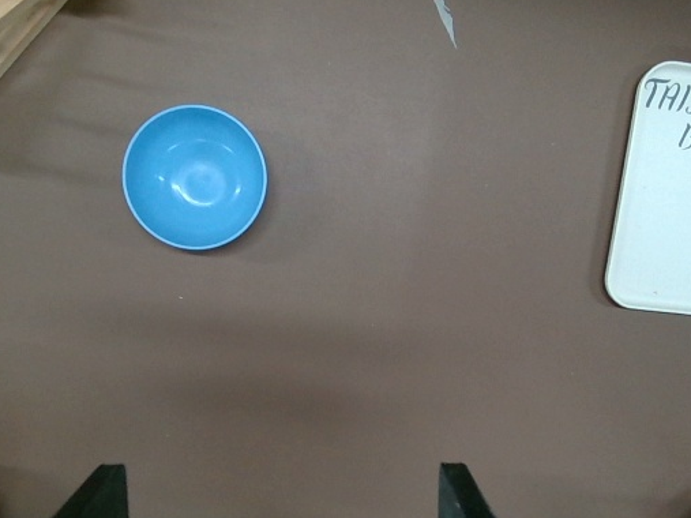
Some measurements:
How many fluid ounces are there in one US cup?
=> 8 fluid ounces
Say the depth of the point at <198, 387>. Answer in millimeters. Answer in a sentence.
=> The distance between the camera and the point at <198, 387> comes out to 559 mm.
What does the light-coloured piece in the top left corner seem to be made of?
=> It seems to be made of wood.
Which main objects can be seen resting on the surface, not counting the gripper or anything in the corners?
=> A bowl, a white tray with lettering, and a pale pointed scrap
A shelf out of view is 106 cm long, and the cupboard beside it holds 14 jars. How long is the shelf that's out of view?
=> 106 cm
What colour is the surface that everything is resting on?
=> The surface is brown.
What is the depth value of the blue bowl at pixel <194, 177> (millimeters)? Answer in a sentence.
=> The depth of the blue bowl at pixel <194, 177> is 527 mm.
Give the depth of the point at <179, 19> relative to the camera. Answer in millimeters. Answer in a sentence.
=> The camera sees the point at <179, 19> at a depth of 526 mm.
What's the as-the-crow-flies distance from the point at <179, 19> to the blue bowl at pixel <194, 177> (millimeters)? Answer in a sentence.
=> The distance separating the point at <179, 19> and the blue bowl at pixel <194, 177> is roughly 159 mm.
